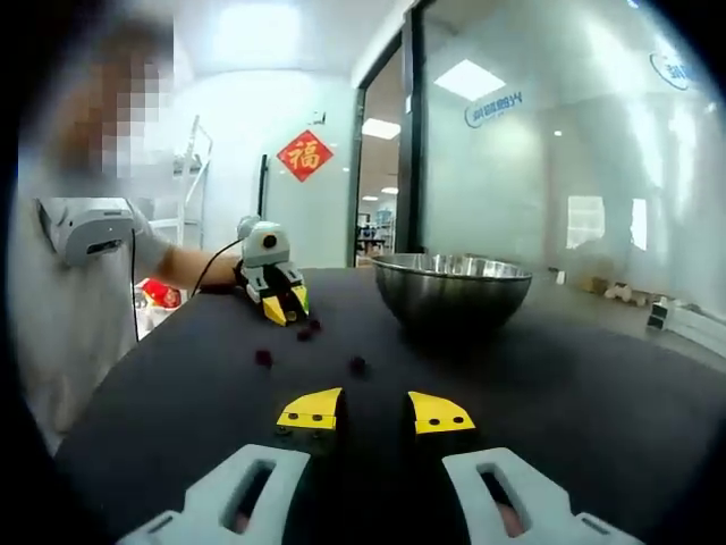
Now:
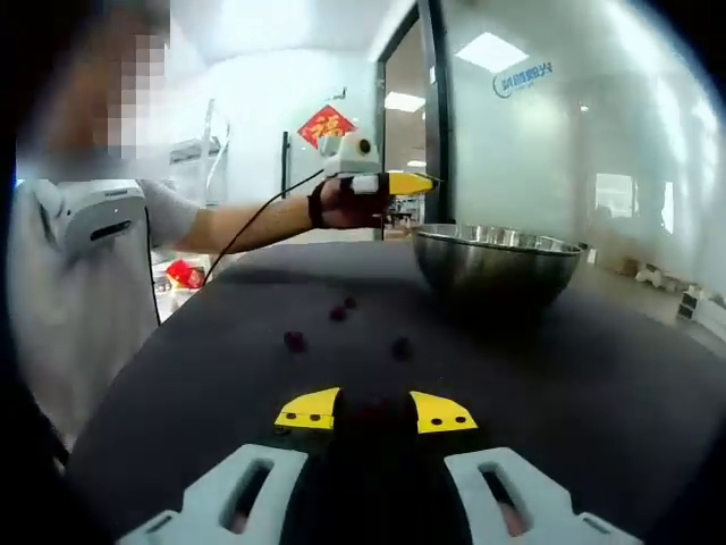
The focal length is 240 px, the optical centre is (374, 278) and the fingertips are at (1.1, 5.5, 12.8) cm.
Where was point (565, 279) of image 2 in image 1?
[517, 302]
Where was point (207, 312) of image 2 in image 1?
[186, 328]
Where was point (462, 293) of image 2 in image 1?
[419, 316]
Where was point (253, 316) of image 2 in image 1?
[228, 334]
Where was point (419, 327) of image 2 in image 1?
[379, 347]
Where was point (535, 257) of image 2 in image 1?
[487, 284]
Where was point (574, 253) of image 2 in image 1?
[526, 277]
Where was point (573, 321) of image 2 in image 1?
[530, 339]
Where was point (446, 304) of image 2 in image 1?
[405, 326]
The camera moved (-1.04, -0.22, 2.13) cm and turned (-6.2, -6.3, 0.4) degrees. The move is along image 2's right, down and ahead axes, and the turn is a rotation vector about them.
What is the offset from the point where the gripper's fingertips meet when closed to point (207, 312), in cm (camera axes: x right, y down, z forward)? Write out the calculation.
In image 1: (186, 328)
Lens distortion: too large to triangulate
Depth by eye ≈ 23.1 cm
Right of the camera ≈ -19.8 cm
Down from the camera ≈ 4.0 cm
Offset = (right, down, depth) − fingertips = (-19.8, 4.0, 23.1) − (1.1, 5.5, 12.8) = (-20.9, -1.5, 10.3) cm
Between the fingers? no
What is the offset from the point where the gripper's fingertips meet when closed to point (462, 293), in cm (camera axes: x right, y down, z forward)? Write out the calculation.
In image 1: (419, 316)
Lens distortion: too large to triangulate
Depth by eye ≈ 20.2 cm
Right of the camera ≈ 7.7 cm
Down from the camera ≈ 1.3 cm
Offset = (right, down, depth) − fingertips = (7.7, 1.3, 20.2) − (1.1, 5.5, 12.8) = (6.6, -4.2, 7.4) cm
Between the fingers? no
